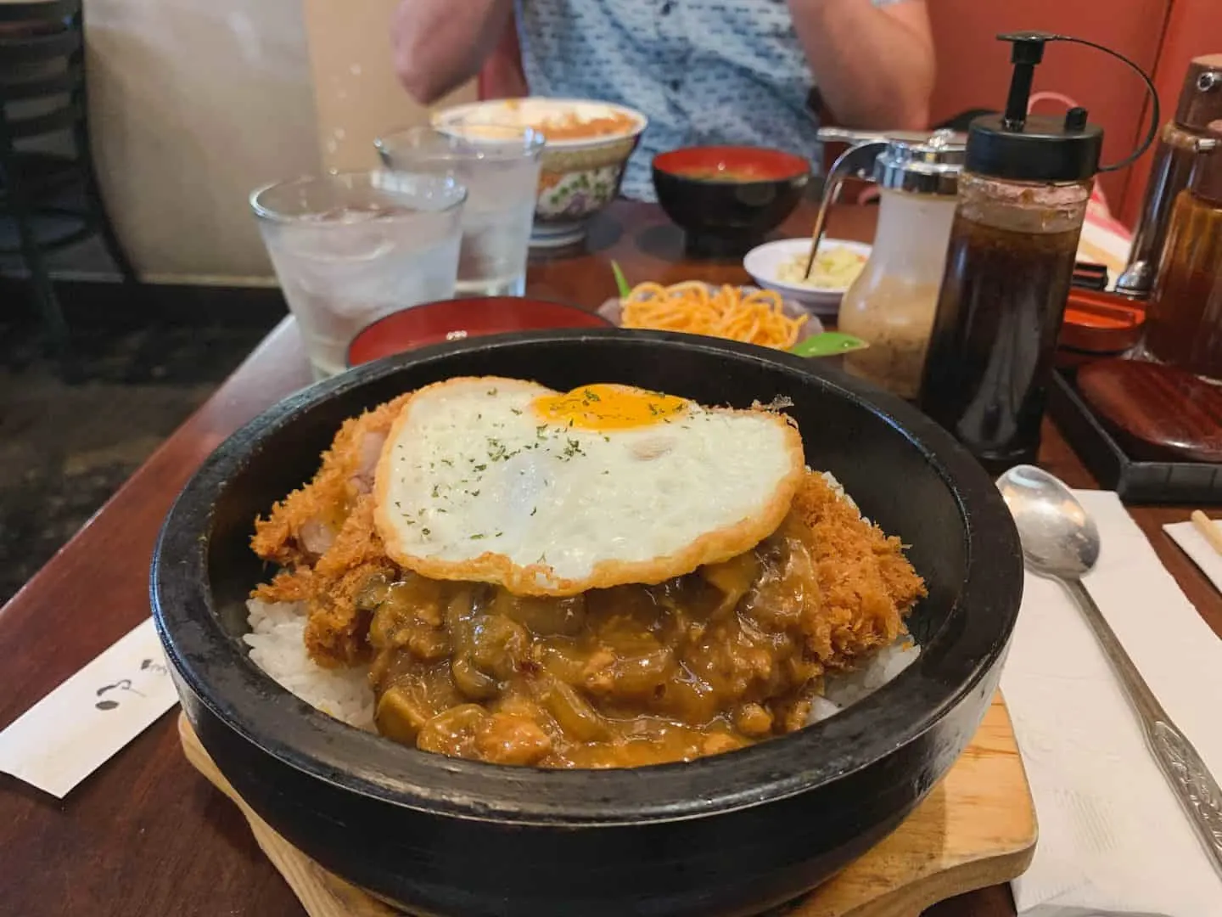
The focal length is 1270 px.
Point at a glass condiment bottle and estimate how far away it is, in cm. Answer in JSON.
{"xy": [1011, 267], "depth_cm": 48.8}
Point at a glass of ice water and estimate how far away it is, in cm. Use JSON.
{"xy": [358, 250], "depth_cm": 57.0}
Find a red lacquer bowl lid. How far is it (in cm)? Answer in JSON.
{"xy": [463, 323], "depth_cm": 55.8}
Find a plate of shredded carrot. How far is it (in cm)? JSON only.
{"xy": [714, 312], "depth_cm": 58.6}
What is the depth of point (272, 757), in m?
0.315
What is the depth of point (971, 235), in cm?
49.3
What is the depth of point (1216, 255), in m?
0.540
